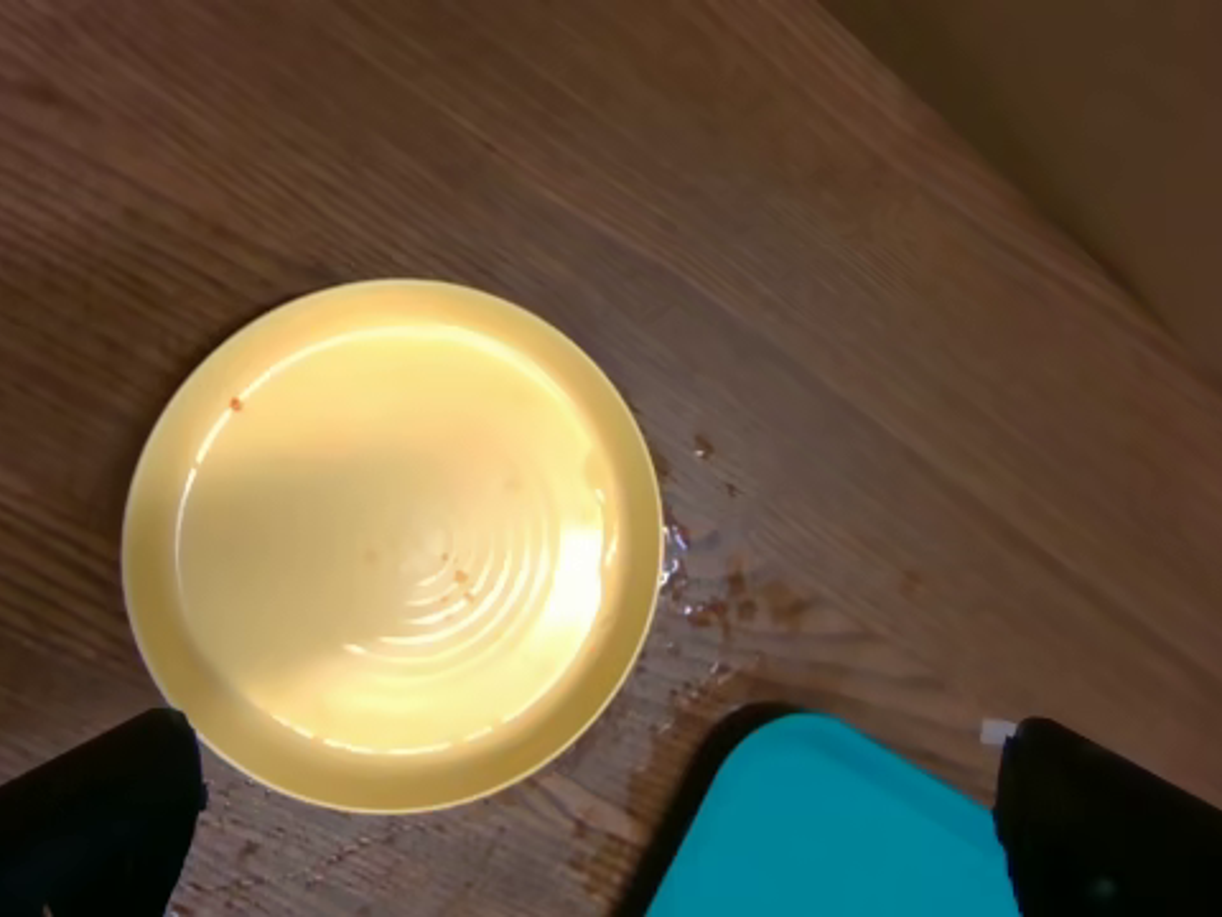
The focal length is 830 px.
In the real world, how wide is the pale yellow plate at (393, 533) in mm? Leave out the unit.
188
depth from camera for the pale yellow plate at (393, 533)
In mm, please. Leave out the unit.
308
